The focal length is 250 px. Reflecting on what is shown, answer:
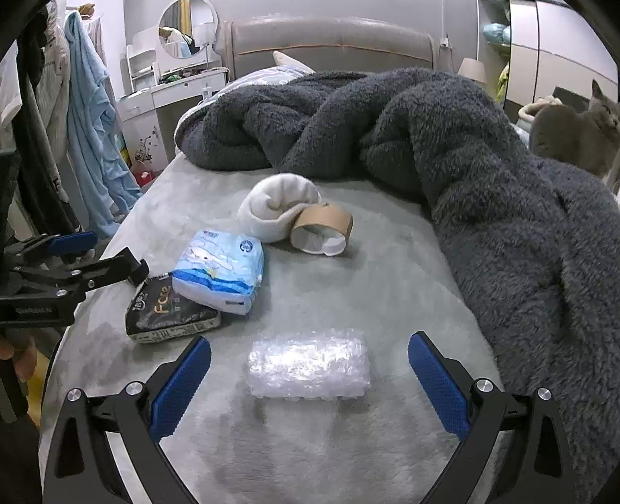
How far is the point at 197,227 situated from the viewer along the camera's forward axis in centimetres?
24.7

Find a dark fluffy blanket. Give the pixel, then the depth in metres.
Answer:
(489,187), 0.152 metres

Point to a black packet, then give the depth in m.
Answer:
(169, 311), 0.144 m

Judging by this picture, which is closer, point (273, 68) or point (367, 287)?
point (367, 287)

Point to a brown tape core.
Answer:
[322,229]

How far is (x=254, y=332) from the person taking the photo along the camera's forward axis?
0.154 m

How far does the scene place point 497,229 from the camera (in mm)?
147

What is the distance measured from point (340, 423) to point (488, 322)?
11.8 cm

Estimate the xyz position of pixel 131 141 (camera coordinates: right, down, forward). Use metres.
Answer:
(-1.189, -0.757, 1.205)

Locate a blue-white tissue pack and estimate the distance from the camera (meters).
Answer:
(222, 270), 0.158 meters

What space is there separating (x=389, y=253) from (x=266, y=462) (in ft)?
0.603

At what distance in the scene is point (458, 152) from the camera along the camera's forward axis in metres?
0.167

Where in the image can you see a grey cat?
(578, 135)

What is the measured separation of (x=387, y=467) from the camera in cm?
8.5

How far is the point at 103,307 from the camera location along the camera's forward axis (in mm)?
166

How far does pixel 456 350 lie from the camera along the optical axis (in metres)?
0.134

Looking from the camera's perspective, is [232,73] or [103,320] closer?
[103,320]

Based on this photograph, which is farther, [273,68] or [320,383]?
[273,68]

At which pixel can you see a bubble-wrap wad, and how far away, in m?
(307, 365), 0.110 m

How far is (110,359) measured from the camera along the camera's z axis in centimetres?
12.8

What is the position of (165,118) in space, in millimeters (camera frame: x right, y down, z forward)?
(-967, -915, 1267)

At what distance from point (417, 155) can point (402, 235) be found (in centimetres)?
7.9

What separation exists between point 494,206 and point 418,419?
161 millimetres
